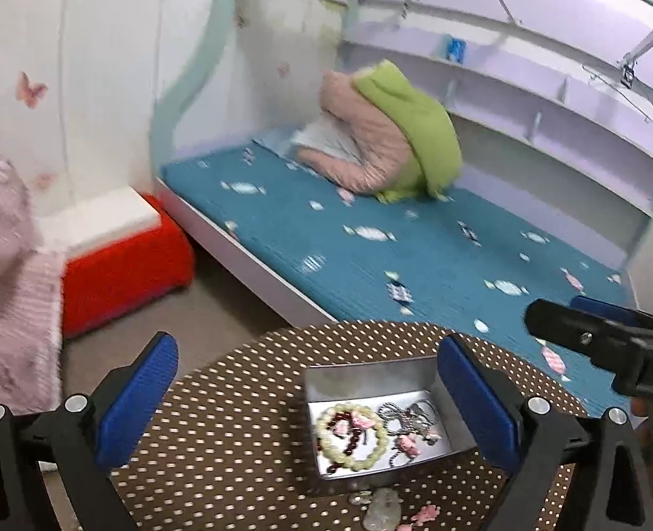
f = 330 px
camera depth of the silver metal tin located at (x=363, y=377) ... 26.9 centimetres
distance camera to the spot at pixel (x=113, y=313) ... 101.0 centimetres
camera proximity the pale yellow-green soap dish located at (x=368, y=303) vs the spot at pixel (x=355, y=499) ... pale yellow-green soap dish not visible
